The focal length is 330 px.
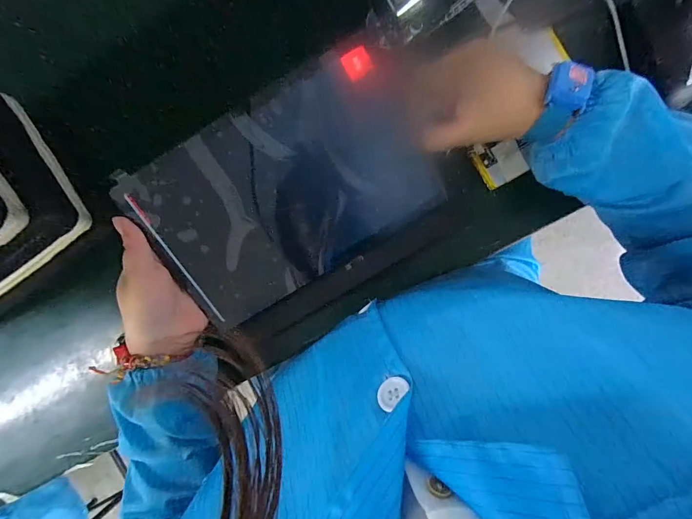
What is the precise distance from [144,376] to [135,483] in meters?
0.103

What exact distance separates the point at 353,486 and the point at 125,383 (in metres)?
0.218

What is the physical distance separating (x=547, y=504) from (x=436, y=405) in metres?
0.062

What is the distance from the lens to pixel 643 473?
0.434 feet

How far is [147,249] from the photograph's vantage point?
27.4 centimetres

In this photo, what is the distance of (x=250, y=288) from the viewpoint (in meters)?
0.300

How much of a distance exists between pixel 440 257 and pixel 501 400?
17.0 cm

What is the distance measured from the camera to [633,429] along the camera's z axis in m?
0.145

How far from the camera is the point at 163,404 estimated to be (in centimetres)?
27.7

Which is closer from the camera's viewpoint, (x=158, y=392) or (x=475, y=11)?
(x=158, y=392)

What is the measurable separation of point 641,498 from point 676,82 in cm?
34.7

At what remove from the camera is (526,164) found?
317 millimetres

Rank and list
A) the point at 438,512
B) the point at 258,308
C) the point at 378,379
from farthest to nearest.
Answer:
the point at 258,308 → the point at 378,379 → the point at 438,512

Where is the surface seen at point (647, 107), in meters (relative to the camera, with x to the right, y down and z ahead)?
(0.216, -0.109, 0.237)

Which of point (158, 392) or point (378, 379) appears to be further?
point (158, 392)

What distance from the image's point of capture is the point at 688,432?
135mm

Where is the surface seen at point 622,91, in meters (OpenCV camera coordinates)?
(0.199, -0.121, 0.238)

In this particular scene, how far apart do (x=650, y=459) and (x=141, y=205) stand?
13.43 inches

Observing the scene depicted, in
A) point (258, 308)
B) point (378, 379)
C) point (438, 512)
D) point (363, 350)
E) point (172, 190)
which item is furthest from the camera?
point (258, 308)

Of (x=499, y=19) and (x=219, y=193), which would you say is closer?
(x=219, y=193)

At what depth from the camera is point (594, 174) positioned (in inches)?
9.88

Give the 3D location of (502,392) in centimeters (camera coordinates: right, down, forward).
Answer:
(8.3, 7.1, 17.6)

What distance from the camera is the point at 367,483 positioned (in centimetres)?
15.0
